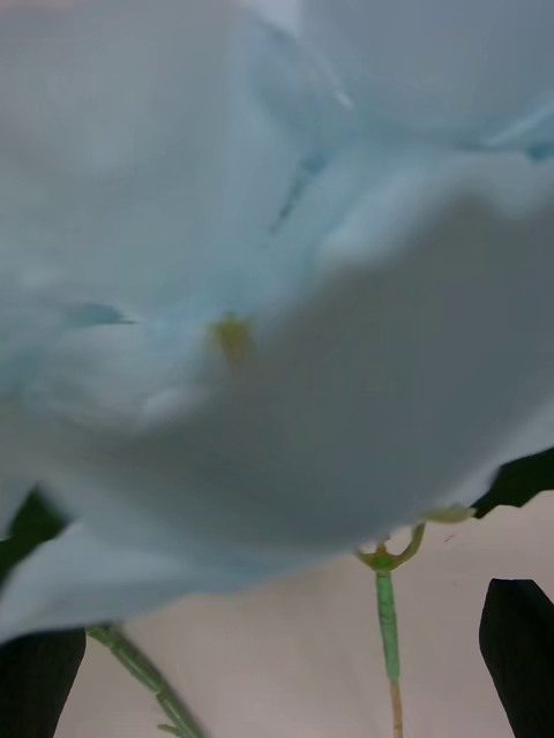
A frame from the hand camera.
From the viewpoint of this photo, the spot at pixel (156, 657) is 17.6cm away.
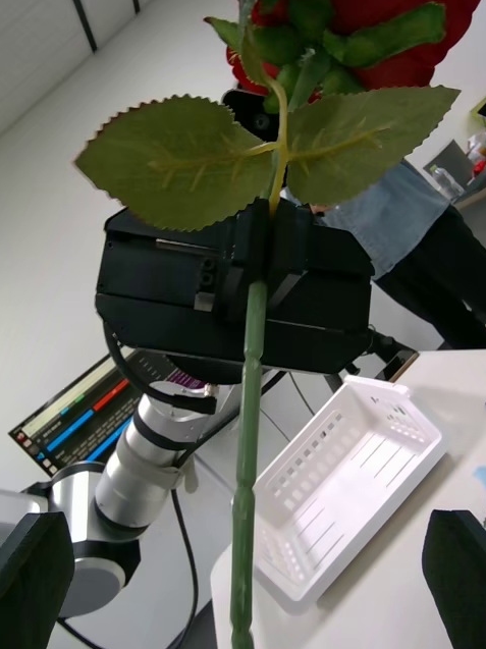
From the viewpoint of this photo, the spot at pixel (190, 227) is 10.4cm away.
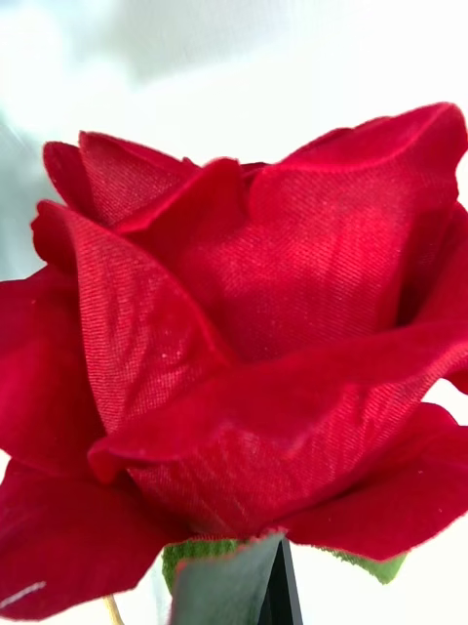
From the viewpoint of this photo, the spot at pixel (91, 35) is 9.6cm away.
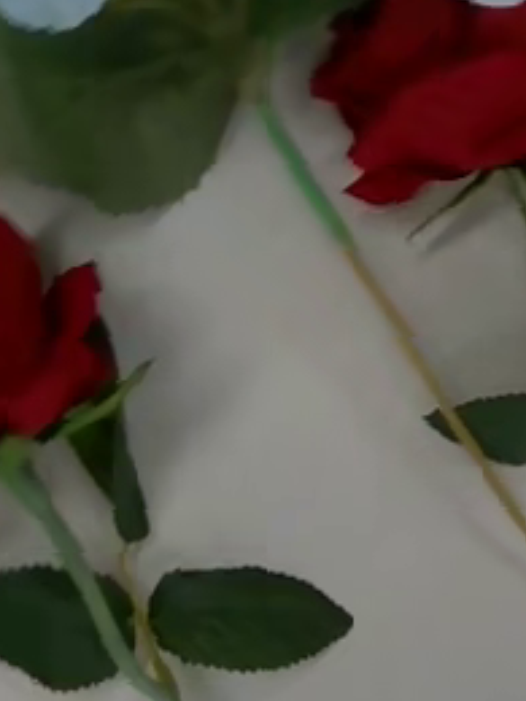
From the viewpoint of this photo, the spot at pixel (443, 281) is 32.5cm away.
